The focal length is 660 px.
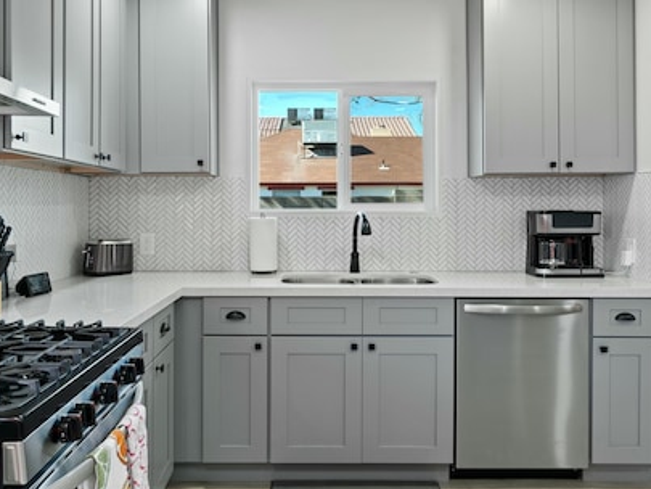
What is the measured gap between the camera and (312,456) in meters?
3.08

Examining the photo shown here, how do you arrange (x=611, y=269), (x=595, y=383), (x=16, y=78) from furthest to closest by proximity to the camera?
(x=611, y=269) > (x=595, y=383) > (x=16, y=78)

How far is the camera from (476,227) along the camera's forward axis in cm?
373

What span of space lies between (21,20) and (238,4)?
175 centimetres

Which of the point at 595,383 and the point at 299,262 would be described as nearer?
the point at 595,383

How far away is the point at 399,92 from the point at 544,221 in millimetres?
1079

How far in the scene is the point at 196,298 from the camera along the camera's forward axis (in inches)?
120

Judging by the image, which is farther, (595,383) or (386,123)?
(386,123)

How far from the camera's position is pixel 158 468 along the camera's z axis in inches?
106

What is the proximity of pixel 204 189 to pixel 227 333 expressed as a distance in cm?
98

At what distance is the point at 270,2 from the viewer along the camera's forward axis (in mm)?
3629

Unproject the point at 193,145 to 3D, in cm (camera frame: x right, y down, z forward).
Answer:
(-67, -50, 336)

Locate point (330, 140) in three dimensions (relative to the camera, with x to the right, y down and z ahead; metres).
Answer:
(0.03, -0.60, 3.80)

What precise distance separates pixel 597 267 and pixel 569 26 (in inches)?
50.1

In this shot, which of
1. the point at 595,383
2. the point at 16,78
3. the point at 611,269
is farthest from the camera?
the point at 611,269

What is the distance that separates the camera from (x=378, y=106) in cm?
378

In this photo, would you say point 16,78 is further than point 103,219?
No

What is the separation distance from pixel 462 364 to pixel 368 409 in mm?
473

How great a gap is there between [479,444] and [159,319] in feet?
5.10

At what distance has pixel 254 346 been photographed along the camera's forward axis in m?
3.06

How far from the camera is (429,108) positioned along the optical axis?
375 centimetres

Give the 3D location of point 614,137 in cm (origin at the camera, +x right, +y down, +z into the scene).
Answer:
(148, -55, 337)

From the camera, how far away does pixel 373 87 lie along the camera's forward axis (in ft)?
12.3
